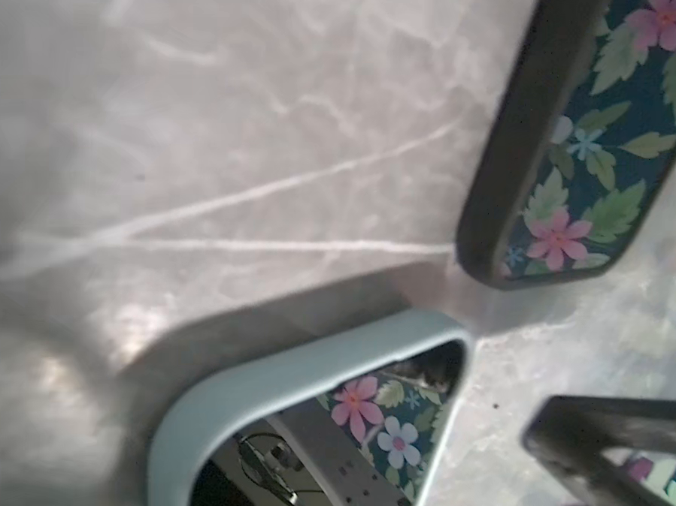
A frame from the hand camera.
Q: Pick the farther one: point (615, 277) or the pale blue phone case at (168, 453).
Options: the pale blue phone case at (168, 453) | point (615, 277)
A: point (615, 277)
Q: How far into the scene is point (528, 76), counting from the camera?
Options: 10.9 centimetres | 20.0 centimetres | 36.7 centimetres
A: 10.9 centimetres
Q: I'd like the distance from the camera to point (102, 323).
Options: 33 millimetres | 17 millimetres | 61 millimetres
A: 61 millimetres
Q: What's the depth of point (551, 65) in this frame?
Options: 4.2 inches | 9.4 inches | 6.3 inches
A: 4.2 inches
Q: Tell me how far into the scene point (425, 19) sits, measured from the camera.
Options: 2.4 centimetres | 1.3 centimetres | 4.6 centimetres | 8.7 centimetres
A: 8.7 centimetres
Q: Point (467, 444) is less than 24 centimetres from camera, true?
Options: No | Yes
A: Yes
